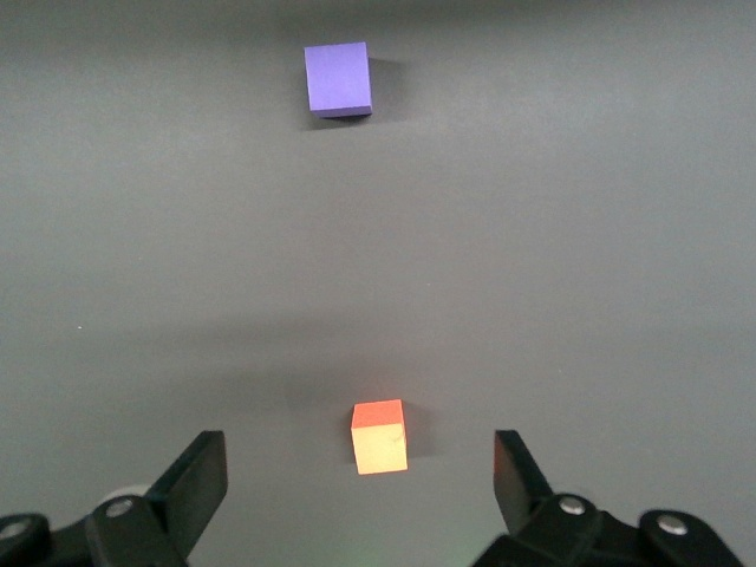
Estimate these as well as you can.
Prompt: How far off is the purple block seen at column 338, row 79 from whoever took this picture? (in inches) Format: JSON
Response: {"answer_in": 17.7}

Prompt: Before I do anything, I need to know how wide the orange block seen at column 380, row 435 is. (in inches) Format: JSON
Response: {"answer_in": 2.4}

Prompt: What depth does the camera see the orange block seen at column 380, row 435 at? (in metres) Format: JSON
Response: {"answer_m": 0.531}

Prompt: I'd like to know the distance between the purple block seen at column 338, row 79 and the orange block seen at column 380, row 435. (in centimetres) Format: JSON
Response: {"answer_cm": 38.8}

